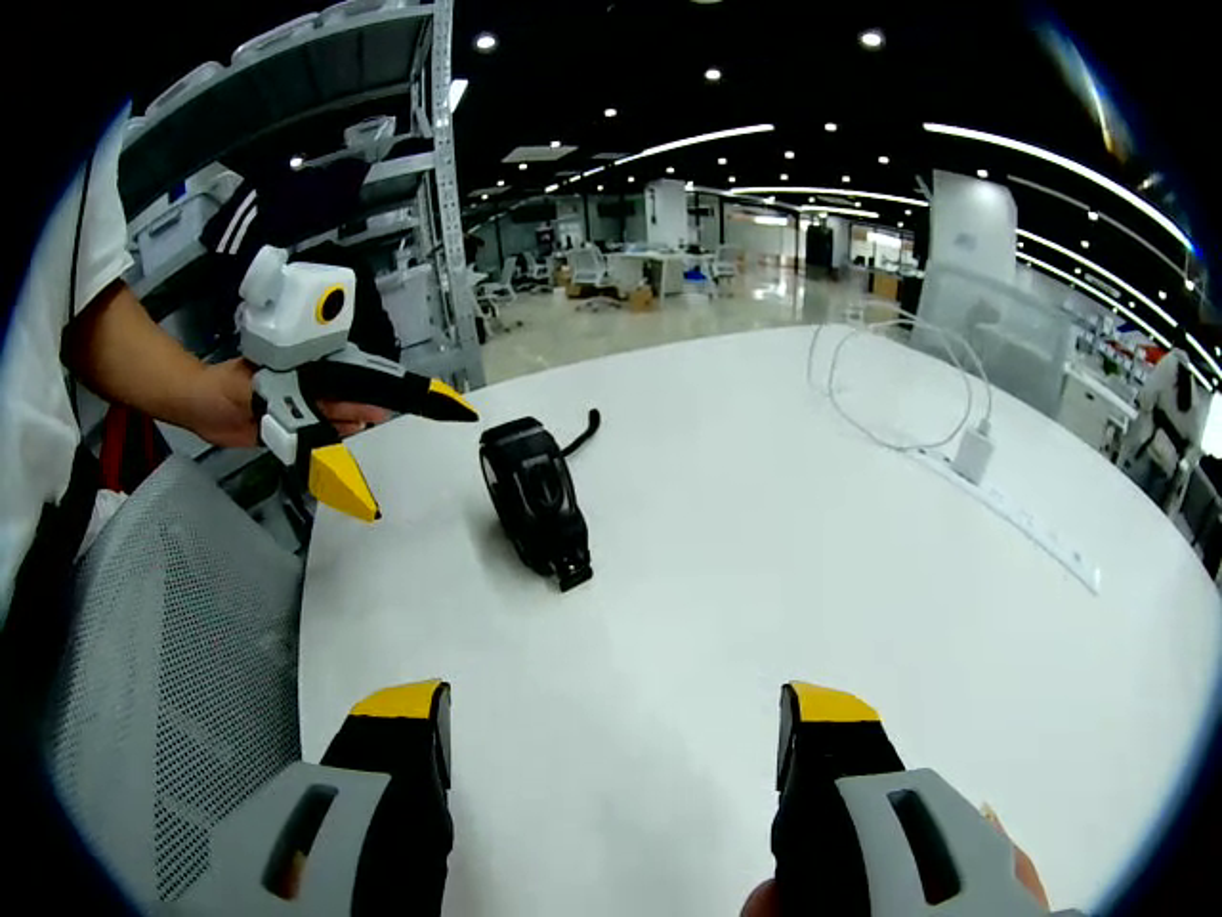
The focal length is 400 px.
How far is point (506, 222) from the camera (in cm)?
457.1
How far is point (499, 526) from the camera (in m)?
0.30
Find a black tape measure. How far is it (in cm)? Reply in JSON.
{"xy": [527, 478], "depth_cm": 23.5}
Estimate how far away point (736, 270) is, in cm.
443.9
